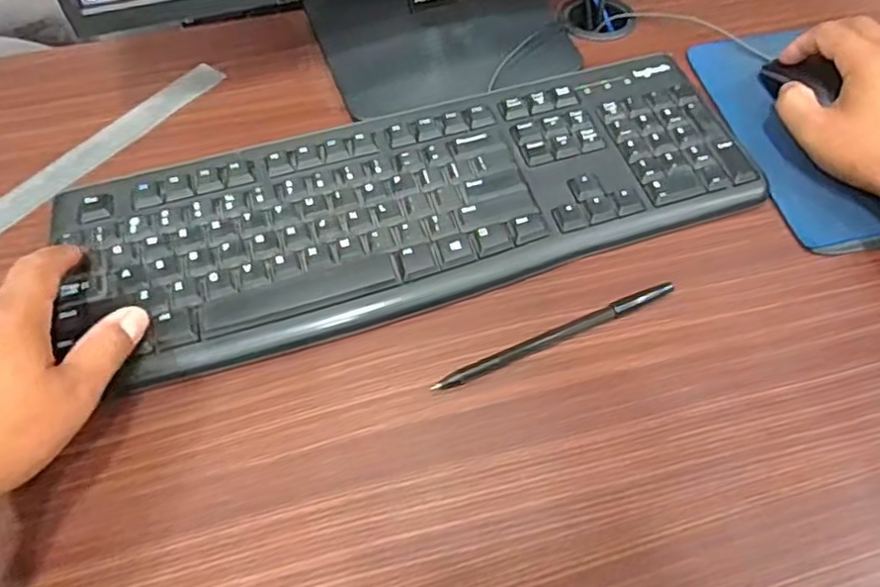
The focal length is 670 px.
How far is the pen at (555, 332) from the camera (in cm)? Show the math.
Opposite edges: (430, 388), (673, 284)
True size across the view ≈ 15.0 cm
Size in the image = √((673 − 430)² + (388 − 284)²) = 264 px
Distance from the camera = focal length × true size / size in the image = 670 × 15.0 / 264 = 38.1 cm
